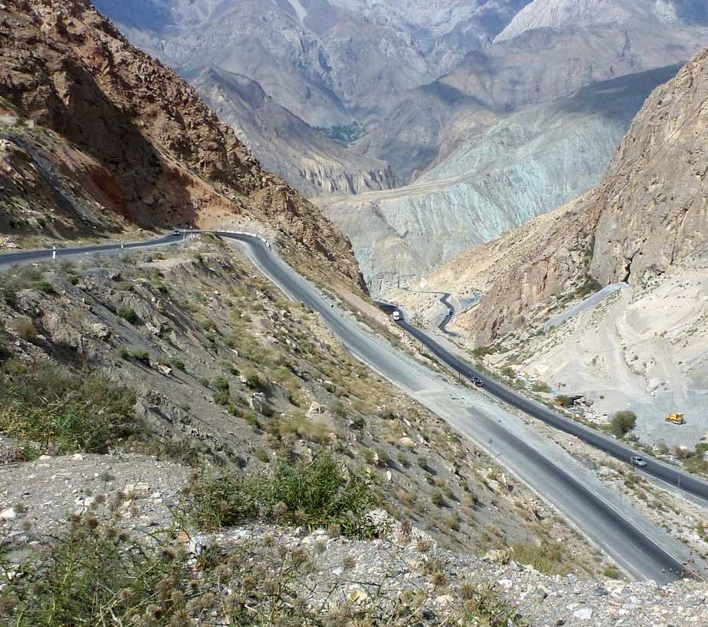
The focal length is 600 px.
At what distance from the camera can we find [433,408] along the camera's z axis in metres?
25.1

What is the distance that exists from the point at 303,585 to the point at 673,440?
3259 cm

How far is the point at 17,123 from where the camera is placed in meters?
30.7

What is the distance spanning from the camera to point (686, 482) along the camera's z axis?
2675cm

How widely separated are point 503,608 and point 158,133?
46.5m

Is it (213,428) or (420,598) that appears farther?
(213,428)

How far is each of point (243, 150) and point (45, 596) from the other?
2109 inches

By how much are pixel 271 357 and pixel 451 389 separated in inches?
474

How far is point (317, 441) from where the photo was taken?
45.1ft

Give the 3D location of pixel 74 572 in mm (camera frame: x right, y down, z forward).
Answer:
(-2101, 1940, 4766)

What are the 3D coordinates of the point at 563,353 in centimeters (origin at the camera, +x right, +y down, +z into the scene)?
(1653, 309, 4685)

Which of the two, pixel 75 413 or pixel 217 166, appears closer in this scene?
pixel 75 413

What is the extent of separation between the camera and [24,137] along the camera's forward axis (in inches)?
1180

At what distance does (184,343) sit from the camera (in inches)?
661

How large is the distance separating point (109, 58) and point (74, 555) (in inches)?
1920

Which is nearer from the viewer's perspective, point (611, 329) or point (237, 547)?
point (237, 547)

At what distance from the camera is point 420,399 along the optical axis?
2561 centimetres

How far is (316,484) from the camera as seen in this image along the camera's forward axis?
7407 mm

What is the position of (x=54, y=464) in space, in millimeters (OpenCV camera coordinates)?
(-3583, 1797, 7518)

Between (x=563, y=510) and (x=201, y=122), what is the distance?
140ft

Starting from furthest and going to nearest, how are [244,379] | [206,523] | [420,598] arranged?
[244,379] → [206,523] → [420,598]

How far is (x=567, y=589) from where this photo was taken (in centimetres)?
615

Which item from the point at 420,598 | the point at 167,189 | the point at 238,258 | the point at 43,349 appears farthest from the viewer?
the point at 167,189
